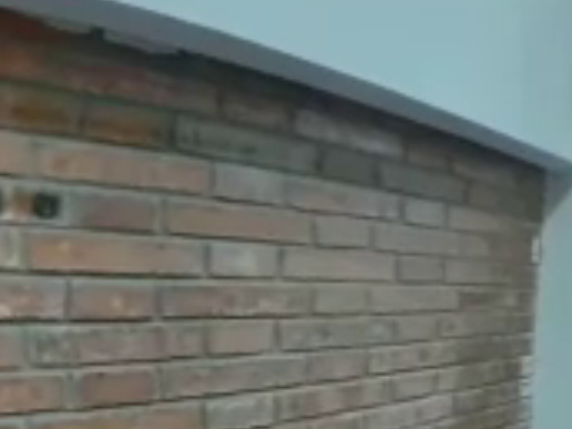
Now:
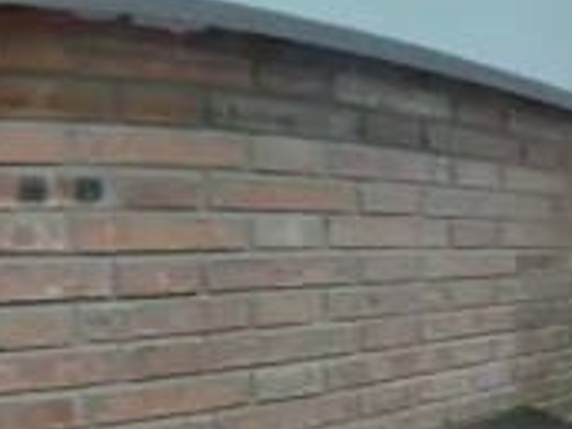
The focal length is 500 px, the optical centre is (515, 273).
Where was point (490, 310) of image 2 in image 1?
[433, 345]
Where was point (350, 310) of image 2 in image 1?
[301, 342]
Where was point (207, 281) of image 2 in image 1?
[162, 307]
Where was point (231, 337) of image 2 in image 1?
[182, 366]
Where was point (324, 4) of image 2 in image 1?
[300, 40]
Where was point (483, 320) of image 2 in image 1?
[427, 355]
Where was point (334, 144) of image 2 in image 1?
[292, 176]
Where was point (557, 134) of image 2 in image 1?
[496, 178]
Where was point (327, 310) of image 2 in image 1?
[279, 341]
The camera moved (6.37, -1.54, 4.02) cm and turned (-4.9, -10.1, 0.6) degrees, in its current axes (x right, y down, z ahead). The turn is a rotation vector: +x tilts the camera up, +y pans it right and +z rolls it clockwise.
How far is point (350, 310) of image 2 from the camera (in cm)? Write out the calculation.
In image 1: (301, 342)
Lens distortion: too large to triangulate
Depth by eye: about 80.7 cm
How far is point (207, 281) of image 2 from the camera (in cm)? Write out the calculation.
In image 1: (162, 307)
Lens distortion: too large to triangulate
Depth by eye: about 65.1 cm
